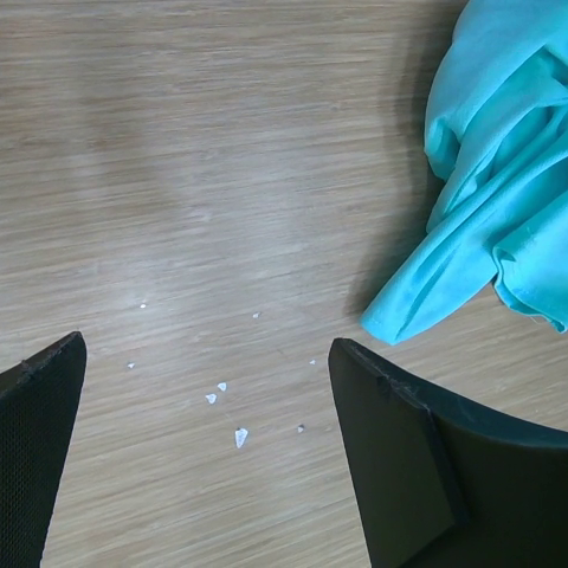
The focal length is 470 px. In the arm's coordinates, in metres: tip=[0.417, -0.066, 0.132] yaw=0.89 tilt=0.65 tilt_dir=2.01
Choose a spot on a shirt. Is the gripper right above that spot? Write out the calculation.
Shirt: pixel (504, 202)
Where the gripper would land: (144, 259)
Error right in the image ~ 0.216 m
Error up in the image ~ 0.028 m
Image right, in the arm's axes = (cos(yaw), sin(yaw)) = (cos(0.89), sin(0.89)) = (0.629, 0.777)
Image up, in the arm's axes = (-sin(yaw), cos(yaw)) = (-0.777, 0.629)
Move = error right * image right + error up * image up = 0.216 * (0.629, 0.777) + 0.028 * (-0.777, 0.629) = (0.114, 0.185) m
New position = tip + move = (0.417, -0.066) + (0.114, 0.185) = (0.531, 0.119) m
Distance to move = sqrt(0.114**2 + 0.185**2) = 0.217 m
Lined up (within 0.02 m)? 0.217 >= 0.02, so no
